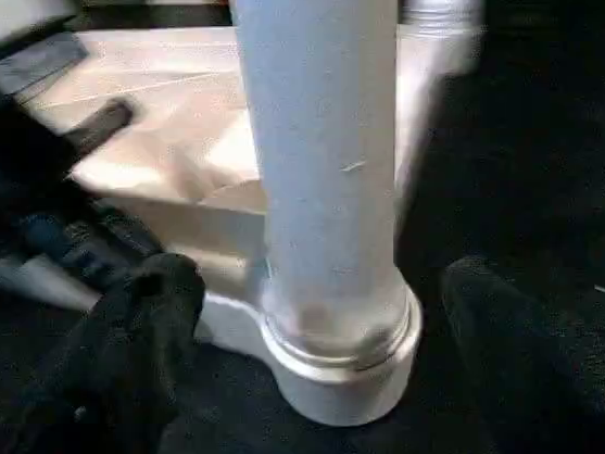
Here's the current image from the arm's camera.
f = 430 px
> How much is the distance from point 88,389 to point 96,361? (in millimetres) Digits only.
5
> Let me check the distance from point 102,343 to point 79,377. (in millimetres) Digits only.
7
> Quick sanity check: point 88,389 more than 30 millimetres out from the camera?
yes
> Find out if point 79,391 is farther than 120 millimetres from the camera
no
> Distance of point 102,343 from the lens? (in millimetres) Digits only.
69
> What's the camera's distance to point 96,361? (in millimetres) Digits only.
67
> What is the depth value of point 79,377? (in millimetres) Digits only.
64
